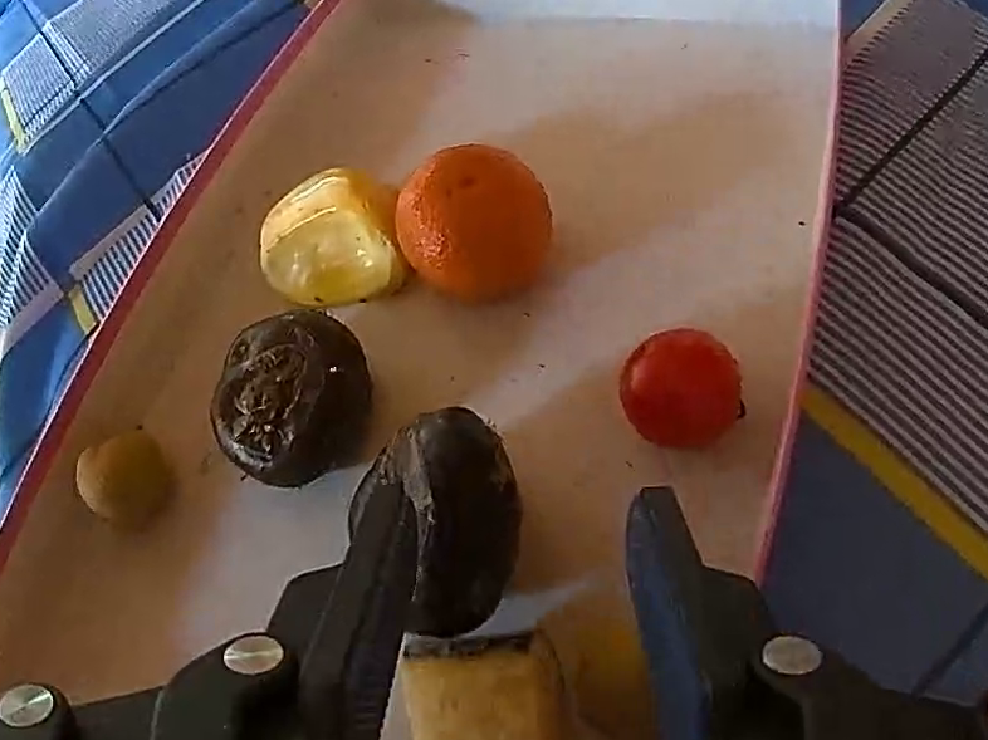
Input: Which thirds line would the small red fruit at pixel (679, 380) have to cross the centre of the frame to reach: right or left?
Output: left
Input: To stop the small red fruit at pixel (679, 380) from being pushed sideways into the small round yellow-brown fruit at pixel (121, 476), which side of the small red fruit at pixel (679, 380) should a stopper go on, left or right, as the camera sees it?
Output: left
Input: If we cropped this photo down to only its right half, would the part of the pink-rimmed white tray at pixel (665, 84) still be in it?
Output: yes
Input: Where would you grab the small round yellow-brown fruit at pixel (121, 476), its left or right side, to pull it in toward the middle of the image?
Output: right
